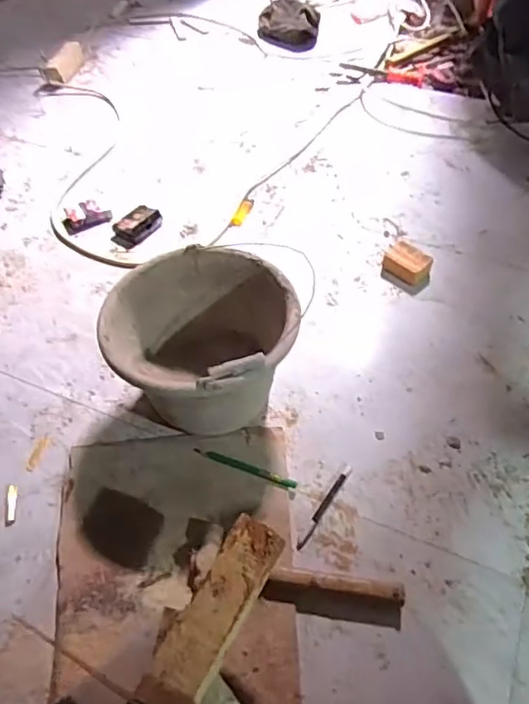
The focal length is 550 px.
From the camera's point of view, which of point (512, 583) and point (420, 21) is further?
point (420, 21)

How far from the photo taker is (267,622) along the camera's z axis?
0.719m

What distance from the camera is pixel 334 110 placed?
4.892ft

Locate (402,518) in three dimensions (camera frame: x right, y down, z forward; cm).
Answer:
(19.9, 24.0, 79.8)

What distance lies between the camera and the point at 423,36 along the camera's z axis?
5.805 ft

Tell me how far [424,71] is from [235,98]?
550mm

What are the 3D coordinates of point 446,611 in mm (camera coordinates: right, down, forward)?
(239, 341, 726)

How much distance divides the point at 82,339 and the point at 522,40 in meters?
1.126

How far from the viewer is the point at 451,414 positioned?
0.896m

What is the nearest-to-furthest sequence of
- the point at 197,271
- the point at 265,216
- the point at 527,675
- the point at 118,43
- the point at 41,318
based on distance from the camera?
the point at 527,675 → the point at 197,271 → the point at 41,318 → the point at 265,216 → the point at 118,43

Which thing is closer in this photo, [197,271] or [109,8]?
[197,271]

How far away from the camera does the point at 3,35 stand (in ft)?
6.042

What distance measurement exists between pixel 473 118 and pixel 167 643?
55.22 inches

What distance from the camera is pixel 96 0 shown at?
6.519 feet

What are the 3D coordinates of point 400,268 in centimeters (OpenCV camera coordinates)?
(26.1, -16.1, 106.6)

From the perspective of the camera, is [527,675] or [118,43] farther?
[118,43]

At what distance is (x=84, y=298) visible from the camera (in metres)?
1.100

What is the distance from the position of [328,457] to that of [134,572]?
328 mm

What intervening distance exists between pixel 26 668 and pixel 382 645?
467 millimetres

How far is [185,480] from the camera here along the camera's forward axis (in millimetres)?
784

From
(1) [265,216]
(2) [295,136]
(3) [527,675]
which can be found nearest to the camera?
(3) [527,675]

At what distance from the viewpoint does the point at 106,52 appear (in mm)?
1752

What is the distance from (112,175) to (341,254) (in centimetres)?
61.0
